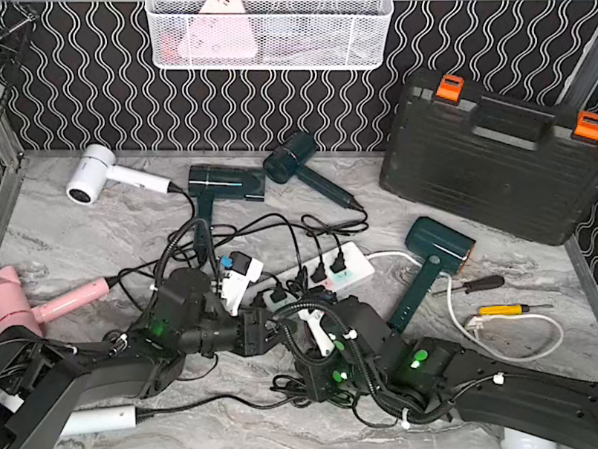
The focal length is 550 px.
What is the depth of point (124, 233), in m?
1.100
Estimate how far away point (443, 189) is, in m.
1.089
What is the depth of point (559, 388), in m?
0.514
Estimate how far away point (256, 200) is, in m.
1.136
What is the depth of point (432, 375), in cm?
59.6
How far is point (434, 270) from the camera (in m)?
1.006
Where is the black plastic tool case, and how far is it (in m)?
(537, 172), 0.947 m
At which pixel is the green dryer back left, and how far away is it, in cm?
(207, 182), 110.3 cm
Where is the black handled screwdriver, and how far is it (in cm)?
(494, 280), 102.1 cm
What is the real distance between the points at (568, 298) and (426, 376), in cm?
56.8
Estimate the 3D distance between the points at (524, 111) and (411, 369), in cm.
53.2
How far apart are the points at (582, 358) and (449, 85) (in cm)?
51.6
